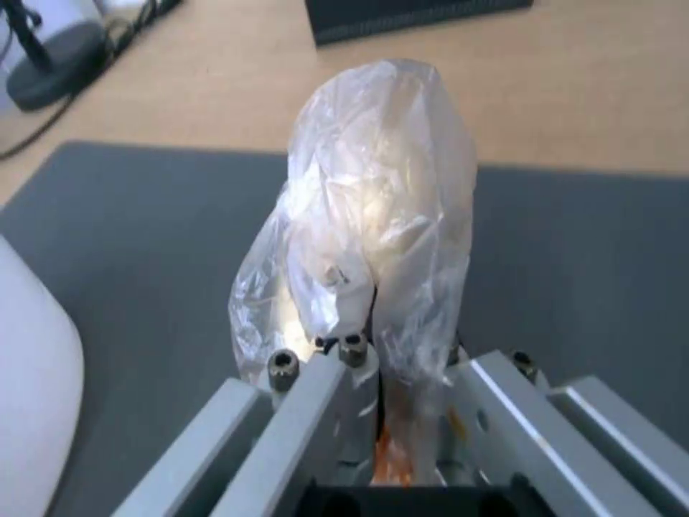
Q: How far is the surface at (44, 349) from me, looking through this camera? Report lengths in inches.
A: 7.7 inches
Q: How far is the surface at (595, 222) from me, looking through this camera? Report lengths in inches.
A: 7.6 inches
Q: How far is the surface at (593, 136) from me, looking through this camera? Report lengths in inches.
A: 8.7 inches
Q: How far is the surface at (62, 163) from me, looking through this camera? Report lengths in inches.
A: 15.2 inches
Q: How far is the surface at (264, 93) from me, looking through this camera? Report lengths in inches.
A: 13.8 inches
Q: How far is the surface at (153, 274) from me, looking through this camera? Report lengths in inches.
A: 10.3 inches
